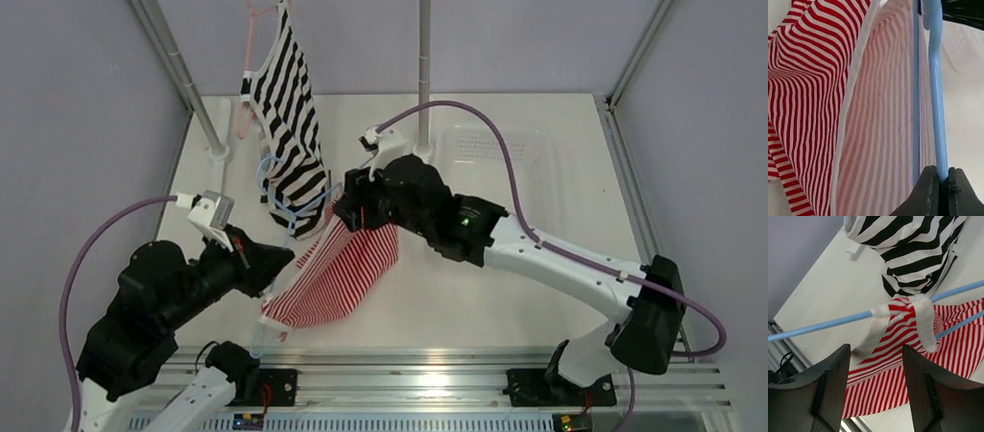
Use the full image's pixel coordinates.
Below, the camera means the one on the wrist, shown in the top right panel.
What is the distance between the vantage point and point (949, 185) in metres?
0.111

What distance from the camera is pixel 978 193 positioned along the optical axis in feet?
1.577

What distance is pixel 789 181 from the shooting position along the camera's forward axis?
1.372 ft

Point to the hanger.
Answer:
(931, 33)

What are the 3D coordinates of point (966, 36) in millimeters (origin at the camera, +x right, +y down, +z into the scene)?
(111, -89, 453)

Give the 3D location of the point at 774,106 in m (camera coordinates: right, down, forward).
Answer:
(-0.105, 0.000, 0.426)

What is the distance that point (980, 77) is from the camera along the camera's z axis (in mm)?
562

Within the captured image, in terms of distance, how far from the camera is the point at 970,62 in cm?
48.0

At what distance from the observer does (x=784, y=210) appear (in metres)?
0.416

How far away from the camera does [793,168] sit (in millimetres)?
403

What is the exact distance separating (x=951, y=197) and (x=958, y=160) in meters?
0.404

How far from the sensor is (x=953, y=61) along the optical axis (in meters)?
0.534
